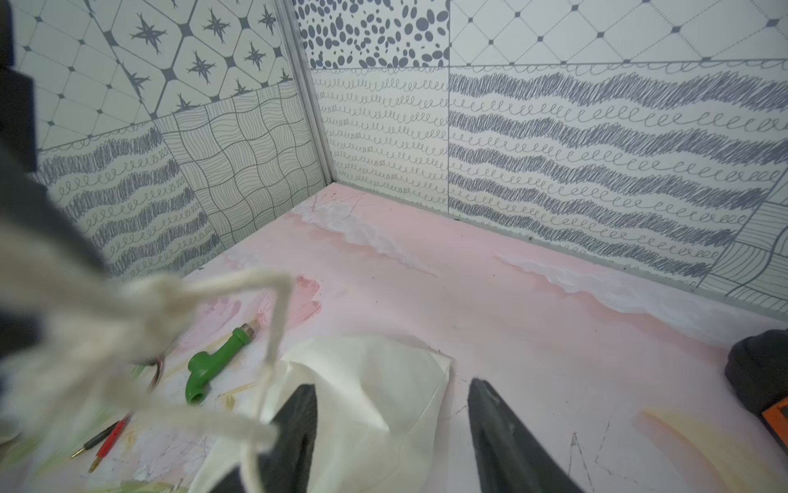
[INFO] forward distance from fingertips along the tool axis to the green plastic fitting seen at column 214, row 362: 0.20 m
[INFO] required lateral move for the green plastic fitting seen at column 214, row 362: left
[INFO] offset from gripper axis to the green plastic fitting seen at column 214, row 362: 0.24 m to the left and 0.22 m down
